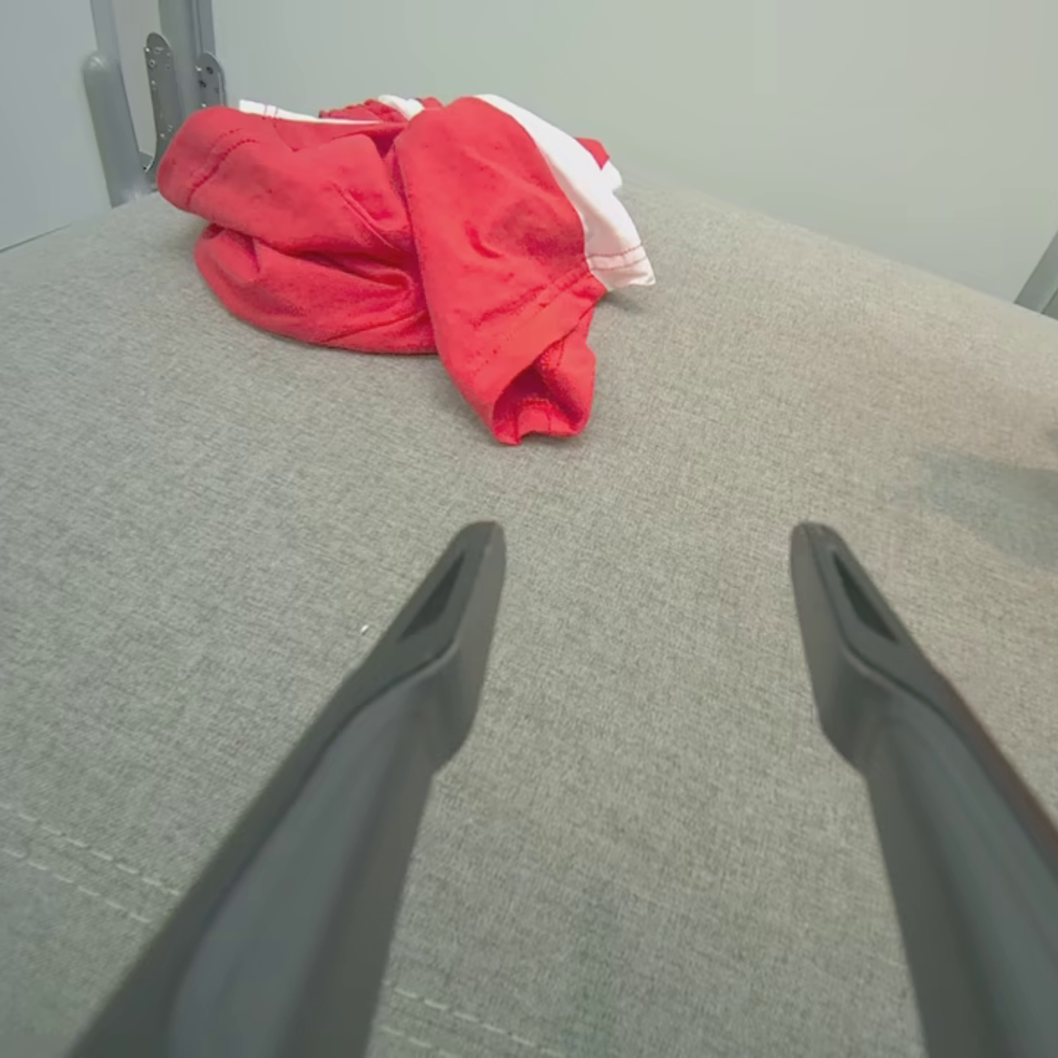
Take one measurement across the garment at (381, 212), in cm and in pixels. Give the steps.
Actual size ≈ 15.7 cm
Endpoints: (187, 121), (591, 312)
Apparent size = √((591 − 187)² + (312 − 121)²) = 447 px
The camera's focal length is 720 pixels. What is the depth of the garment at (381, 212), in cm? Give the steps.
Distance = focal length × actual size / apparent size = 720 × 15.7 / 447 = 25.3 cm
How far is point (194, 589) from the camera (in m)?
0.183
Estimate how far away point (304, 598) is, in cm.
18.7
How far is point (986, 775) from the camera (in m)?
0.065
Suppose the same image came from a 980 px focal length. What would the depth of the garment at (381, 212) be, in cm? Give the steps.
Distance = focal length × actual size / apparent size = 980 × 15.7 / 447 = 34.4 cm
